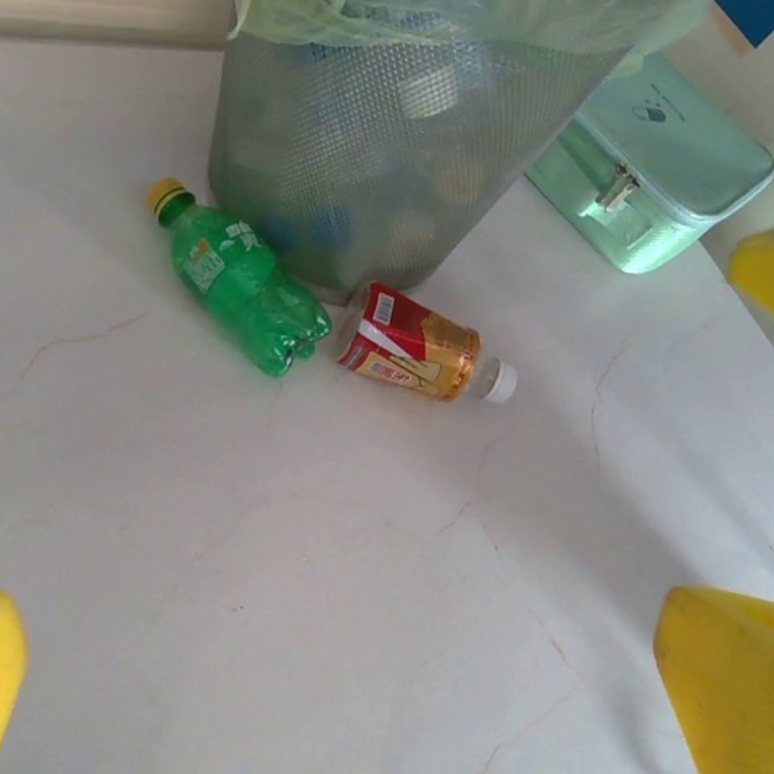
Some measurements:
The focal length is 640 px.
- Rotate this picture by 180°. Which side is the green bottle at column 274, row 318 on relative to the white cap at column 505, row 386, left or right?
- Right.
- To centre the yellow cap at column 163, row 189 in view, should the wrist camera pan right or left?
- Left.
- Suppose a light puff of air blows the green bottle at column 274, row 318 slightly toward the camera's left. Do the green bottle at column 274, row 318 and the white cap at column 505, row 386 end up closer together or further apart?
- Further apart.
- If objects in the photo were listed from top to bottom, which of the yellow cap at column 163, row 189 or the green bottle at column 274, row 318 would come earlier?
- The yellow cap.
